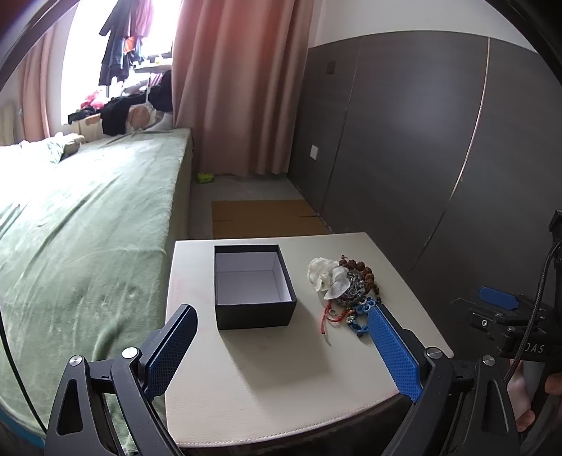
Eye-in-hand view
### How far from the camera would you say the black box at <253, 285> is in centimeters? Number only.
34.6

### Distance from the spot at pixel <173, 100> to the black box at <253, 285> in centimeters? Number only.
147.8

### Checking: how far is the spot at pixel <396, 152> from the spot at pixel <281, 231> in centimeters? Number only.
73.6

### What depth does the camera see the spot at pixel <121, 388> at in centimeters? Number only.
4.1

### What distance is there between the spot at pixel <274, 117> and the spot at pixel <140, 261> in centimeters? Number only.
150.4

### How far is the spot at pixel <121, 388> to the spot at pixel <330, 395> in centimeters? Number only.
25.3

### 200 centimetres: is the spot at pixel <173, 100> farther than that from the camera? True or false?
False

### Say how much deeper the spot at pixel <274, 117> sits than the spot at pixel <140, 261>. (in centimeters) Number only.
119.0

